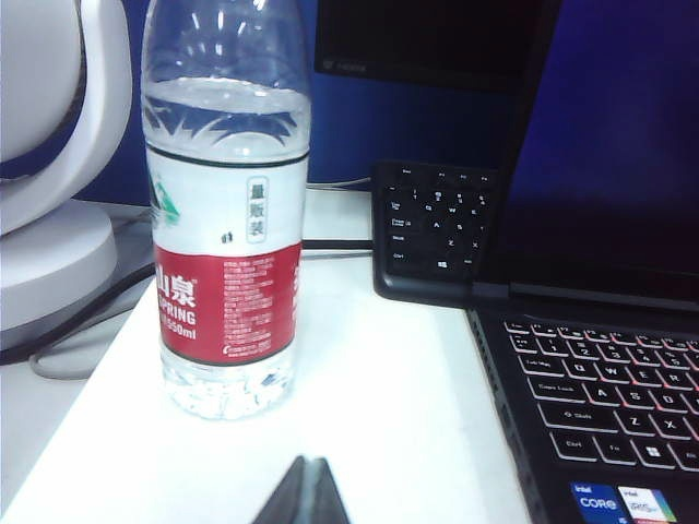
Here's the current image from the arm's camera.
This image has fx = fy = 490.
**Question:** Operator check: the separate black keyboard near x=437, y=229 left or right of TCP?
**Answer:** right

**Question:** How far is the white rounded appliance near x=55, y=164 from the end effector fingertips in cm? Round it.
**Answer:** 34

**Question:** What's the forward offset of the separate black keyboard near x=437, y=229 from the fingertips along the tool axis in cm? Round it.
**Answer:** 29

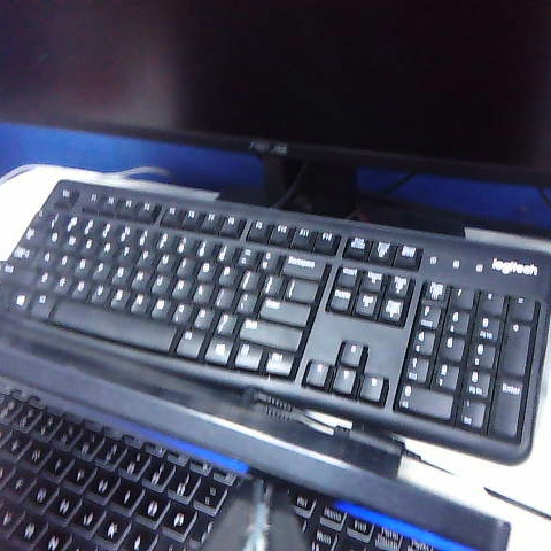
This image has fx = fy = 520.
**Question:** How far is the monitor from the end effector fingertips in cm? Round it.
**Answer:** 26

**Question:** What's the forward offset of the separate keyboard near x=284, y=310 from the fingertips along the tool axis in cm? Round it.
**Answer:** 25

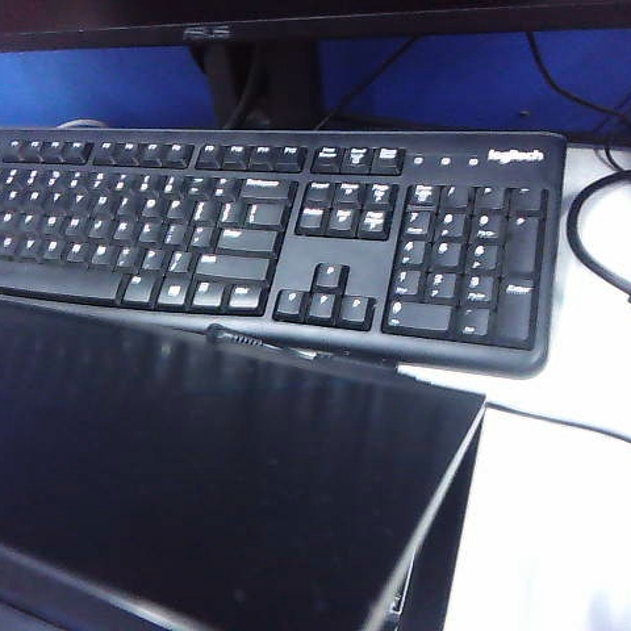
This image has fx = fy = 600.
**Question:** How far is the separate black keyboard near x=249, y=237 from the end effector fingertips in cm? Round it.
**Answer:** 29

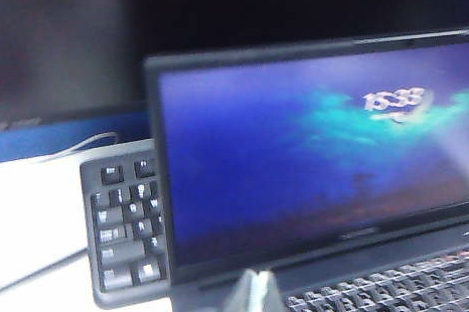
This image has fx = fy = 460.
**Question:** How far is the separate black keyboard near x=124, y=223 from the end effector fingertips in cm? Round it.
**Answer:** 39

